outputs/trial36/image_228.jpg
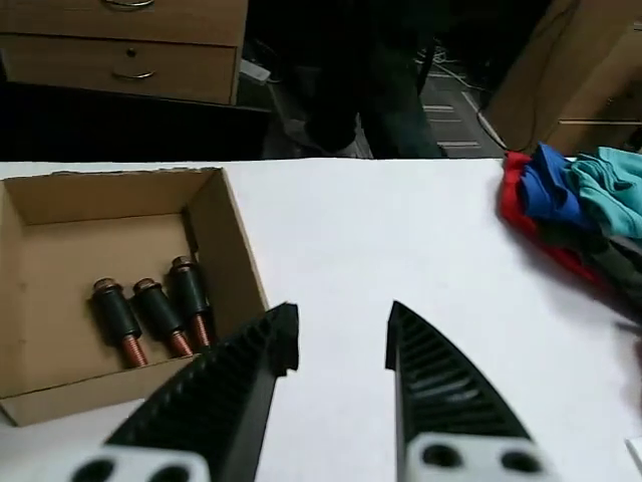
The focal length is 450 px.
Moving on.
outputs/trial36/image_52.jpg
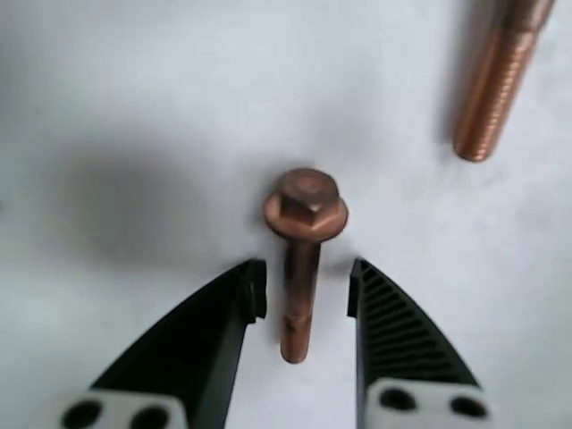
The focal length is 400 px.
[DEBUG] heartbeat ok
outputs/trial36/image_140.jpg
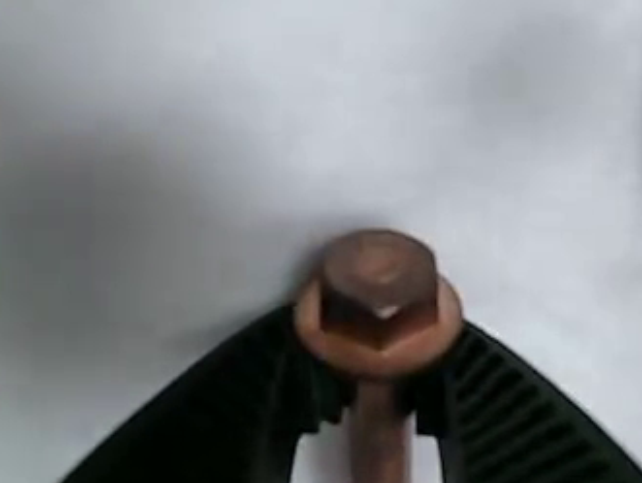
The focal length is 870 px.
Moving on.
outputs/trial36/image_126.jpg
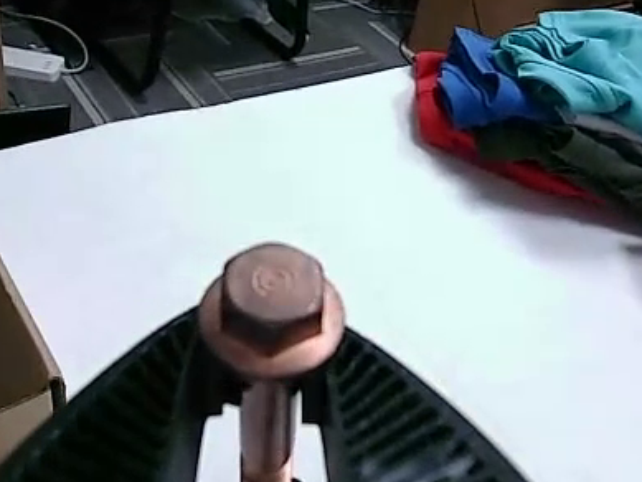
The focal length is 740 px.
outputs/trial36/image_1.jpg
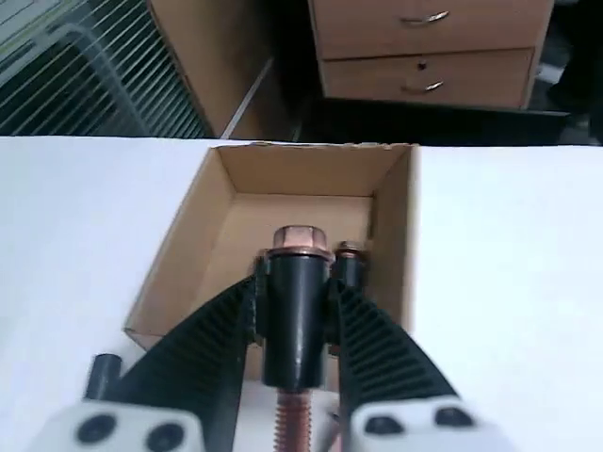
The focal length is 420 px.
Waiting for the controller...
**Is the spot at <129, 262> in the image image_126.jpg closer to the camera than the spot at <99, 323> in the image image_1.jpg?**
no

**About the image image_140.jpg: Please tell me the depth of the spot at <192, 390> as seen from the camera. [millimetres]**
113 mm

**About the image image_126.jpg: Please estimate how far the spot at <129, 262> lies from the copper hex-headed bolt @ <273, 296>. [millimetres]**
292 mm

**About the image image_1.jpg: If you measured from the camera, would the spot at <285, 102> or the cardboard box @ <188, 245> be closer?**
the cardboard box @ <188, 245>

